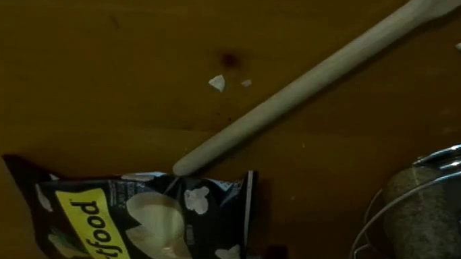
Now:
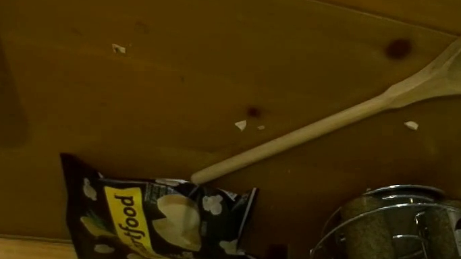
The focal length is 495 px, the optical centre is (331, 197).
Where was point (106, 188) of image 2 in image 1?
[59, 194]
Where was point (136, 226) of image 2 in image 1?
[108, 240]
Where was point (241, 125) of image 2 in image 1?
[218, 82]
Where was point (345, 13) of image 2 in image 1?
out of view
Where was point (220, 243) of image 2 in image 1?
[216, 253]
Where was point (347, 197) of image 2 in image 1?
[393, 172]
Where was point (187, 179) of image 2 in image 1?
[167, 170]
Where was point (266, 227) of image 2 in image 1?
[292, 226]
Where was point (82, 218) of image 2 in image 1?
[50, 236]
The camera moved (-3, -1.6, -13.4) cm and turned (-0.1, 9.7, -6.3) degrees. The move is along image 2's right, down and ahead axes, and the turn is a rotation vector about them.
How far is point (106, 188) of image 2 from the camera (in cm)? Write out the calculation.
Match in image 1: (59, 194)
Lens distortion: small
Without the rotation = (59, 194) rotated by (0.1, -9.7, 6.3) degrees = (-60, 154)
Parallax in x = -60 − 106 = -166 px
Pixels from centre = -60 − 331 = -391 px
Depth = (focal length × move right − pixels from centre × move ahead) ÷ parallax = (495 × (-3) − (-391) × (-13.4)) ÷ (-166) = (-1485 − 5239.4) ÷ (-166) = -6724.4 ÷ (-166) = 40.5 cm
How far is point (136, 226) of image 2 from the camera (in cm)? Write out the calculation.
Match in image 1: (108, 240)
Lens distortion: small
Without the rotation = (108, 240) rotated by (0.1, -9.7, 6.3) degrees = (-6, 211)
Parallax in x = -6 − 136 = -142 px
Pixels from centre = -6 − 331 = -337 px
Depth = (focal length × move right − pixels from centre × move ahead) ÷ parallax = (495 × (-3) − (-337) × (-13.4)) ÷ (-142) = (-1485 − 4515.8) ÷ (-142) = -6000.8 ÷ (-142) = 42.3 cm
